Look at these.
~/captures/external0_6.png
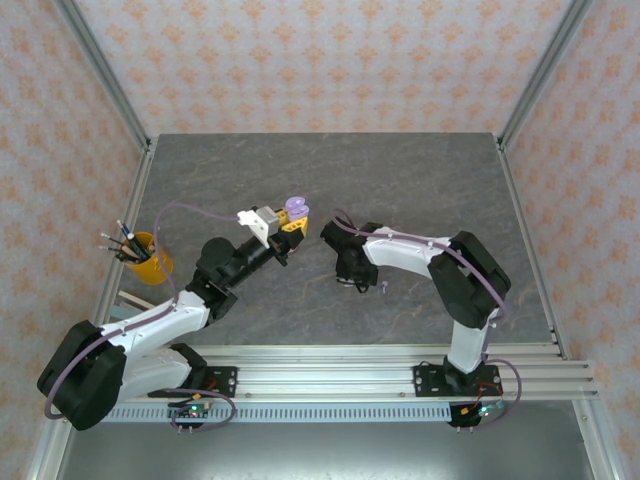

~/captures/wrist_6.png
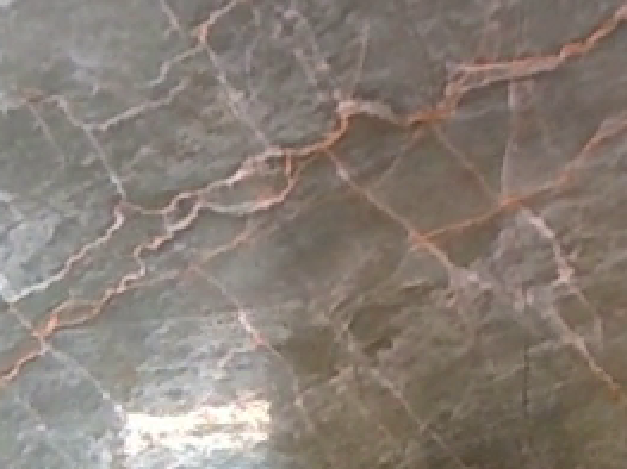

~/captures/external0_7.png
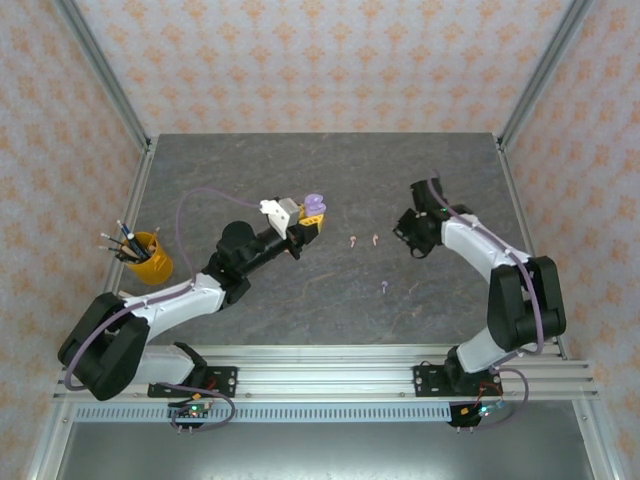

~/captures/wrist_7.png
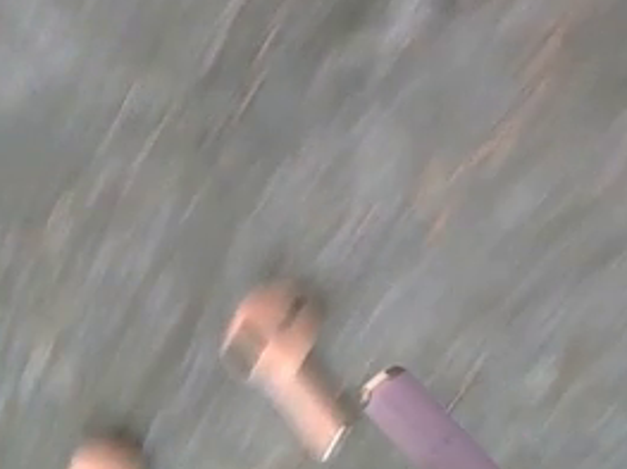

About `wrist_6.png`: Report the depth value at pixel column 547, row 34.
2.9 inches

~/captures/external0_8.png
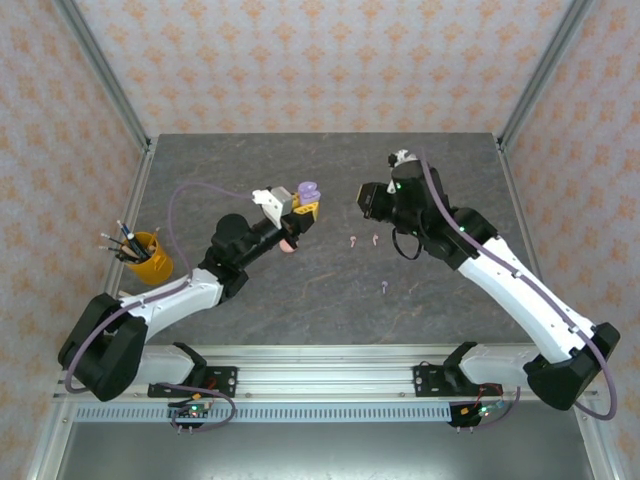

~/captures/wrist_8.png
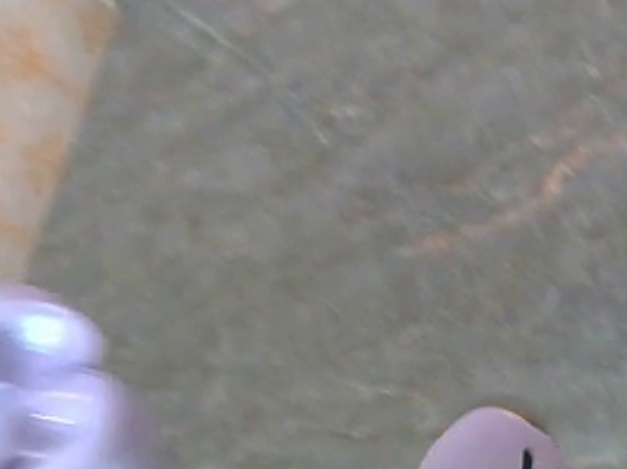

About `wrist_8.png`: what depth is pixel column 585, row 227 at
17.9 inches

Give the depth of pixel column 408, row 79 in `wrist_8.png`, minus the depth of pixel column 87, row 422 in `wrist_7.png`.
14.0 inches

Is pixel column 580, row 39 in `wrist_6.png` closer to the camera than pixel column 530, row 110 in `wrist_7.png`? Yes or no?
Yes

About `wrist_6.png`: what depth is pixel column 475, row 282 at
3.3 inches

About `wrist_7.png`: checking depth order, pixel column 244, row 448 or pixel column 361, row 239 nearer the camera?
Pixel column 361, row 239

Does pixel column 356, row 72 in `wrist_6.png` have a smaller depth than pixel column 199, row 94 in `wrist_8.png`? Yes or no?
Yes

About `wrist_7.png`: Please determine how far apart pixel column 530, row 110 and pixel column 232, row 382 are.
3.4 inches

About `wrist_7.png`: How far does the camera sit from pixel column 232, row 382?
7.8 inches

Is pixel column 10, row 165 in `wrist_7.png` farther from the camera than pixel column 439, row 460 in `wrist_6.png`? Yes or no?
Yes

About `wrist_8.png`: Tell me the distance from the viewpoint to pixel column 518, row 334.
18.0 inches

